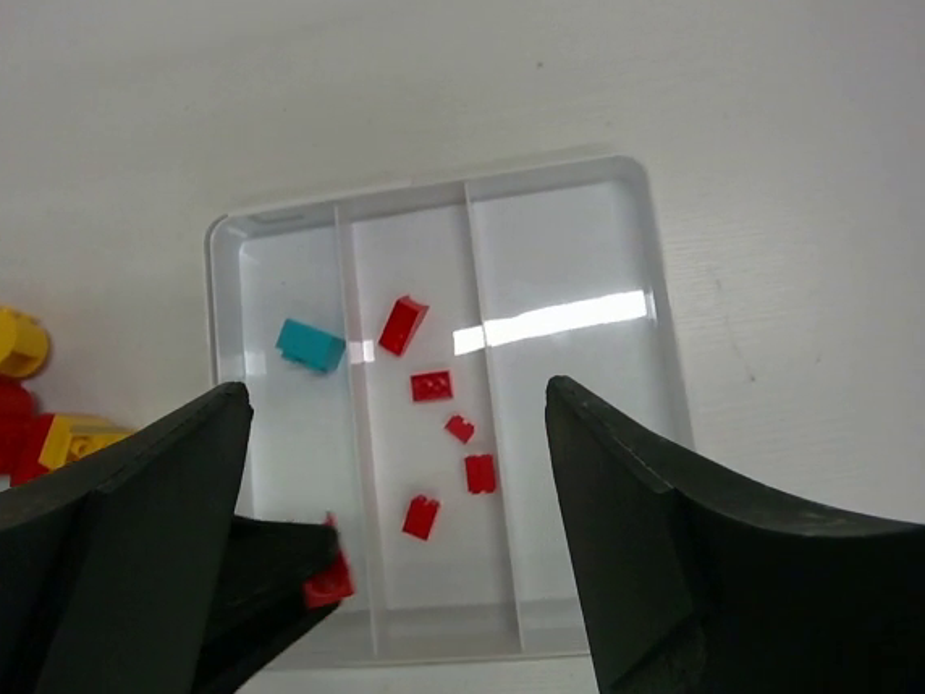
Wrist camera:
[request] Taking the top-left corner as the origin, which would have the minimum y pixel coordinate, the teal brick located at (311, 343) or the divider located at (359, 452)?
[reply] The teal brick
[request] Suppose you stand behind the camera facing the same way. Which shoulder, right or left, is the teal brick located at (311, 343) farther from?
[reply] Right
